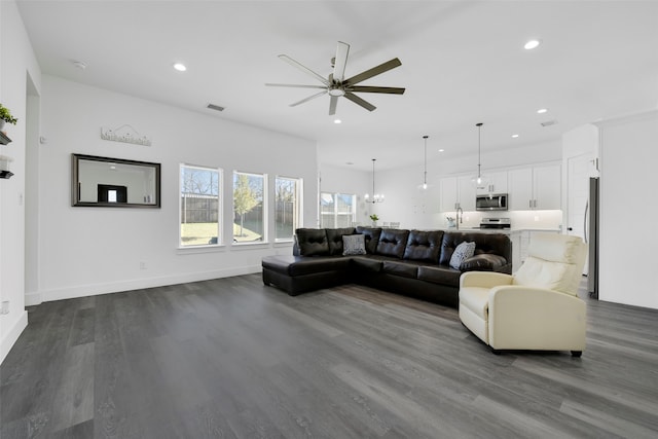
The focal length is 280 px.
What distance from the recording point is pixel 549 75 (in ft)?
11.9

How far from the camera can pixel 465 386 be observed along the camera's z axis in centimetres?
190

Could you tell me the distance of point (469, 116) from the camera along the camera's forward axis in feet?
16.9

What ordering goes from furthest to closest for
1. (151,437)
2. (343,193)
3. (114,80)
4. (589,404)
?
(343,193) → (114,80) → (589,404) → (151,437)

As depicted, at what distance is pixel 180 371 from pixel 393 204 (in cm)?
900

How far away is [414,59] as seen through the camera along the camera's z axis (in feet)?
10.8

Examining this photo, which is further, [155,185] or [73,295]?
[155,185]

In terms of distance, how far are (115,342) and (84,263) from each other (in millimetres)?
2198

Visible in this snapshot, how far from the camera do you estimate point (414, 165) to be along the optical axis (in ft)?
31.3

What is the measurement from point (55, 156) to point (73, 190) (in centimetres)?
50

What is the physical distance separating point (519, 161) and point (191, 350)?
829cm

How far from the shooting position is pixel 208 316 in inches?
127

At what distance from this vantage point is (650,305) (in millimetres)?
3570

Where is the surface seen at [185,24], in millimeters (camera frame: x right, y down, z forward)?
(-1420, -1935, 2729)

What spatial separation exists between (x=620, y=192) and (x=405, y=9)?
12.9ft

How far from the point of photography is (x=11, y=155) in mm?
2514

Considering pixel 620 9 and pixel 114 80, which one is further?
pixel 114 80

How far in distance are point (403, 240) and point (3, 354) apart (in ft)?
16.0

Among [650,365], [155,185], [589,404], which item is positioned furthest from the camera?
[155,185]

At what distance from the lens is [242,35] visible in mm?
2889

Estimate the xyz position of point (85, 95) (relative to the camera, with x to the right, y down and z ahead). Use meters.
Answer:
(-3.55, -1.81, 4.02)

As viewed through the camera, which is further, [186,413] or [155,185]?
[155,185]

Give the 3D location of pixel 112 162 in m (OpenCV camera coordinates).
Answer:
(-3.30, -0.86, 4.21)
